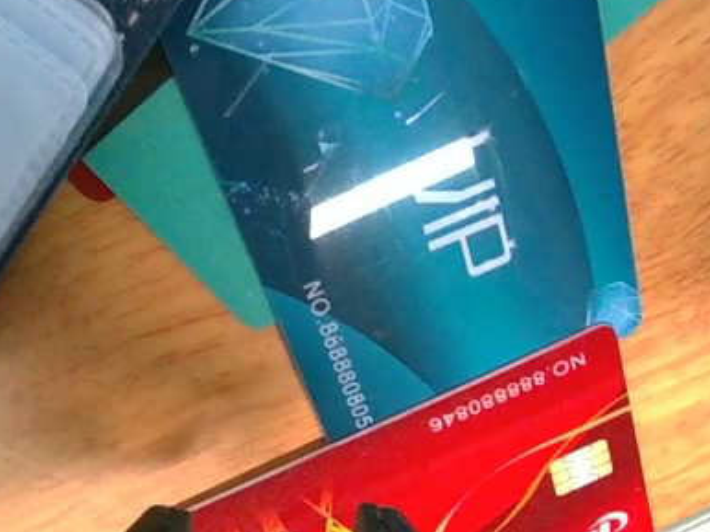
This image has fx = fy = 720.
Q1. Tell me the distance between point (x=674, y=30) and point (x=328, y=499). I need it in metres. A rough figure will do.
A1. 0.09

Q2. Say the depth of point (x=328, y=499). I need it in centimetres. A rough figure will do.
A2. 12

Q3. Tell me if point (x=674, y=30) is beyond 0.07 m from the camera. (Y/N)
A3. Y

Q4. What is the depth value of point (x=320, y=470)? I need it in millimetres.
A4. 114

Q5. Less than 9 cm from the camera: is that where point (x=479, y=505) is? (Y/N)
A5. N

